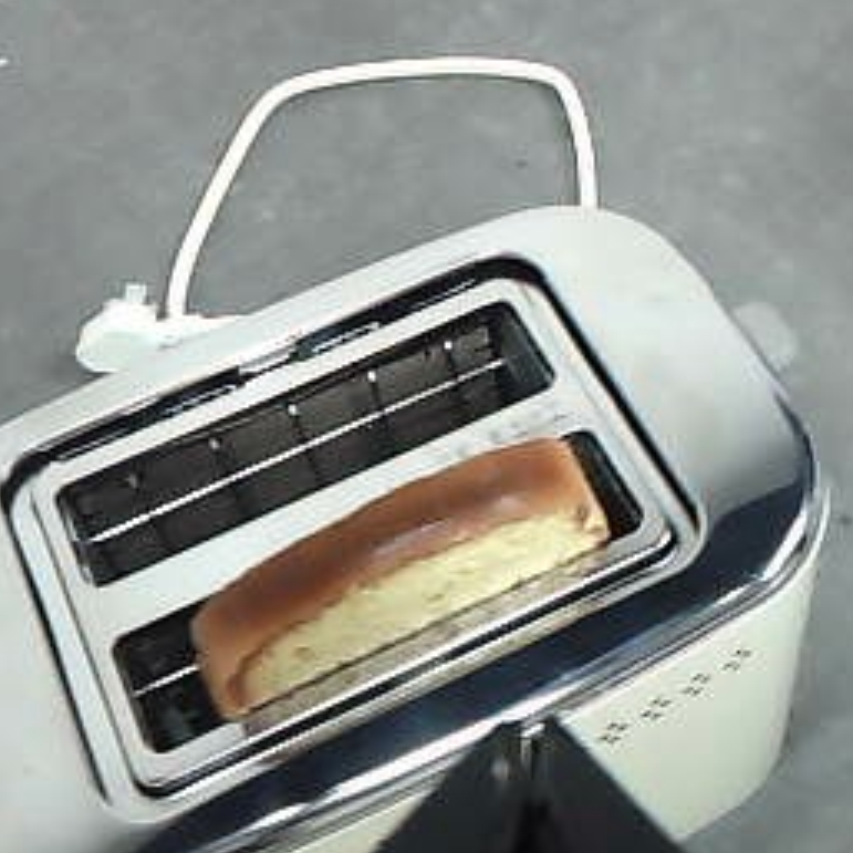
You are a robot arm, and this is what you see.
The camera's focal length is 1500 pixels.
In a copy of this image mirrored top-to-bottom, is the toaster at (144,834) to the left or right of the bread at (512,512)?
Left.
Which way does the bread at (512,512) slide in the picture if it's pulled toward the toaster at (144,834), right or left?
Left.
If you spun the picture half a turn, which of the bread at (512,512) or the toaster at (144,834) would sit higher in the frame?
The toaster.
